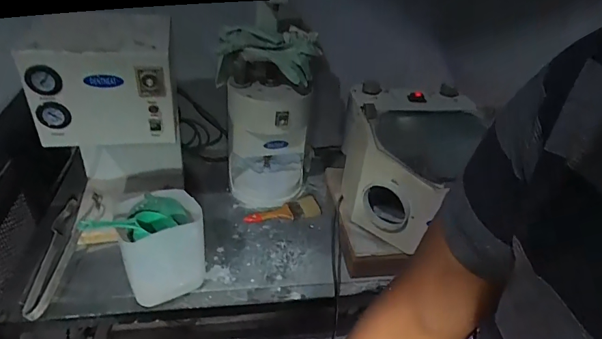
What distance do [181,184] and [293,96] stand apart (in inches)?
14.72

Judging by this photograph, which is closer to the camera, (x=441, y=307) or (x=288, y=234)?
(x=441, y=307)

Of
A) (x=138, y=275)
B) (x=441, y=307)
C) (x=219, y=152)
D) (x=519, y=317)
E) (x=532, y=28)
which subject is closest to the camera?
(x=519, y=317)

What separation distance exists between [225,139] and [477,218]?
94.0 centimetres

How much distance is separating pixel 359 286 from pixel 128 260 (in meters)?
0.47

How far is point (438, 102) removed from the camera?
89.7 cm

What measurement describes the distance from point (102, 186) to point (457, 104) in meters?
0.84

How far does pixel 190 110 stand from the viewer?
3.654ft

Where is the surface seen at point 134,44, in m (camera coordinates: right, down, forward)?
(-0.297, -0.224, 0.713)

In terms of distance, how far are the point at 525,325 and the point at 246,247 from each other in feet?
2.41

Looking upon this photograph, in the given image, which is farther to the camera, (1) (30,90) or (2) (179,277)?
(2) (179,277)

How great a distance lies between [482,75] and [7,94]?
0.94 meters

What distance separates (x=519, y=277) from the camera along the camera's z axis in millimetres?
261

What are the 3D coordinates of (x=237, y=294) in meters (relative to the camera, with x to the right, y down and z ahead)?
(-0.129, 0.255, 0.817)

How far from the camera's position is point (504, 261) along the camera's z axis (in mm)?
305

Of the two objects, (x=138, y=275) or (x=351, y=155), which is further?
(x=351, y=155)

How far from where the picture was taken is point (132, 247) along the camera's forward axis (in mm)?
724

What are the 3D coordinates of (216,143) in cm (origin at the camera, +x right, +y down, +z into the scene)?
(-25.1, -7.6, 119.0)

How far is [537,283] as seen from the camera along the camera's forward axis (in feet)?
0.80

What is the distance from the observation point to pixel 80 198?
973 mm

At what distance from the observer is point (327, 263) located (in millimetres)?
925

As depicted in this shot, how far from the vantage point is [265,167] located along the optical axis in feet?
3.53

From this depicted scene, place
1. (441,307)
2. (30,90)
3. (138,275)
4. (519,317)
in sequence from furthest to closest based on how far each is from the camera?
(138,275), (30,90), (441,307), (519,317)
